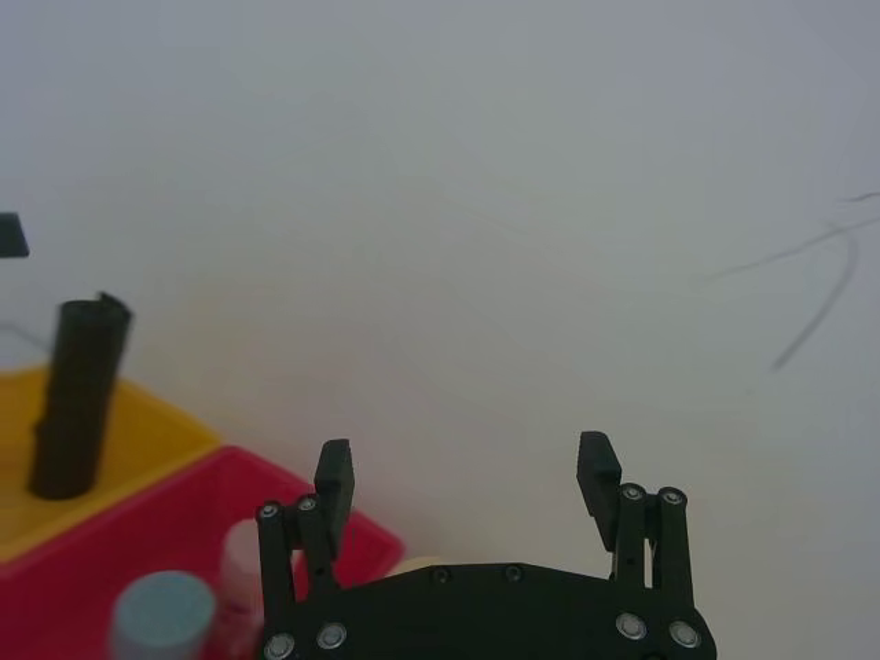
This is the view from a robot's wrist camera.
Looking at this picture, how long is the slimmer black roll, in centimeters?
16.5 cm.
